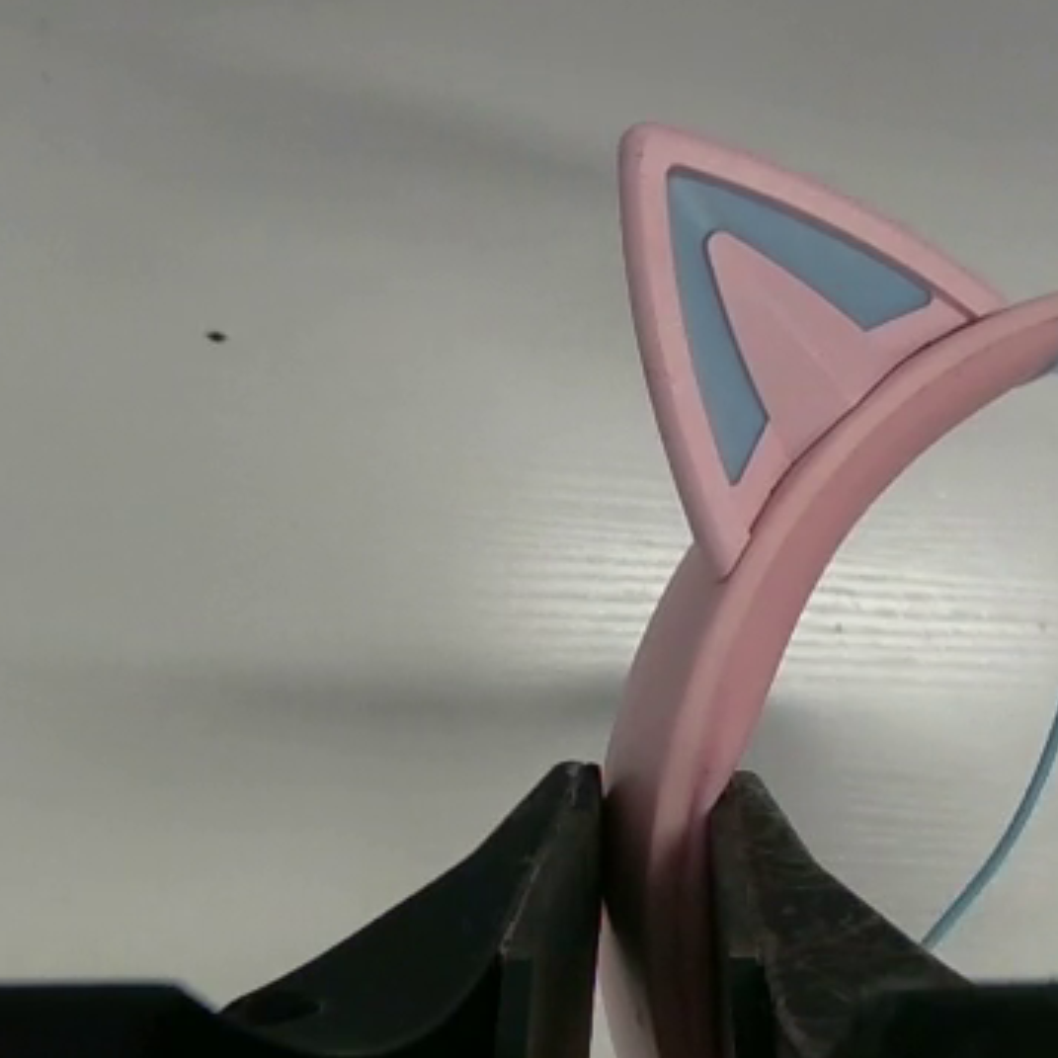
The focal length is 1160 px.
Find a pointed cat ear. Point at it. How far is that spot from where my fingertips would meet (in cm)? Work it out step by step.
Where the fingertips would meet: at (656, 789), depth ≈ 14.9 cm
Pointed cat ear: at (783, 297), depth ≈ 13.4 cm
Forward = object depth - fingertip depth = 13.4 - 14.9 = -1.5 cm
Right of the fingertips ≈ 1.5 cm
Down from the fingertips ≈ -5.8 cm
Total distance = √(forward² + right² + down²) = √((-1.5)² + 1.5² + (-5.8)²) = 6.2 cm
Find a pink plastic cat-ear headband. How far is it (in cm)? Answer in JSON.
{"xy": [816, 348], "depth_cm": 13.5}
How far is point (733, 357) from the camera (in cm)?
13.1
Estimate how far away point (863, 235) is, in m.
0.138
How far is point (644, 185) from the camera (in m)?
0.132
